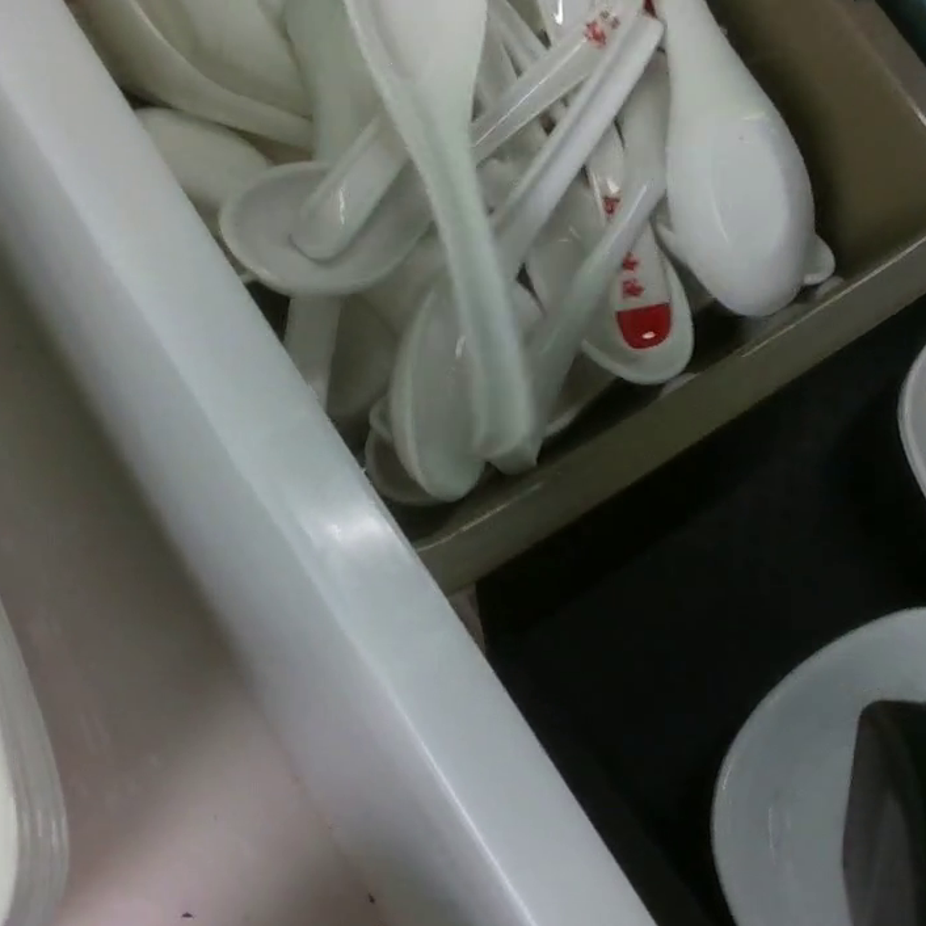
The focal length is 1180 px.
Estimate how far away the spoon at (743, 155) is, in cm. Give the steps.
Physical size ≈ 3.6 cm
Endpoints: (667, 161), (798, 151)
Apparent size = √((798 − 667)² + (161 − 151)²) = 131 px
Distance = focal length × physical size / apparent size = 1180 × 3.6 / 131 = 32.4 cm
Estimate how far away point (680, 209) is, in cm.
33.6
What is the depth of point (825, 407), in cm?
39.8
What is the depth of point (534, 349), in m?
0.315
